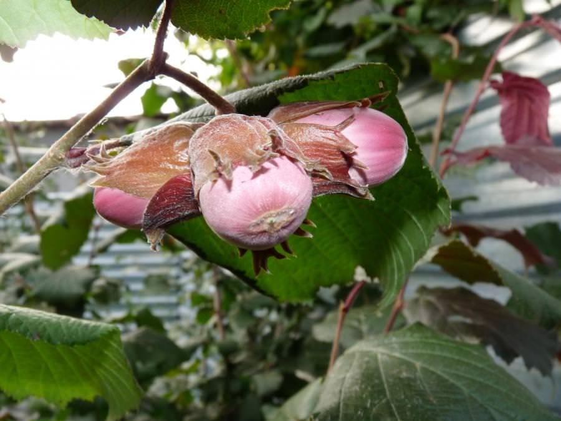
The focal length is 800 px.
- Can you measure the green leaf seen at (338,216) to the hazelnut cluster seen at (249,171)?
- 61 mm
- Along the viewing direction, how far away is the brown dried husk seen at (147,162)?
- 133 mm
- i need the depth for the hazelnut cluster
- 120 mm
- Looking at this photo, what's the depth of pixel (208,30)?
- 147 mm
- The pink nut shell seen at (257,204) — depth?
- 117 mm
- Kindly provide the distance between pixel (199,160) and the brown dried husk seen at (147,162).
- 13 mm
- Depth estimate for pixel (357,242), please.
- 187 mm
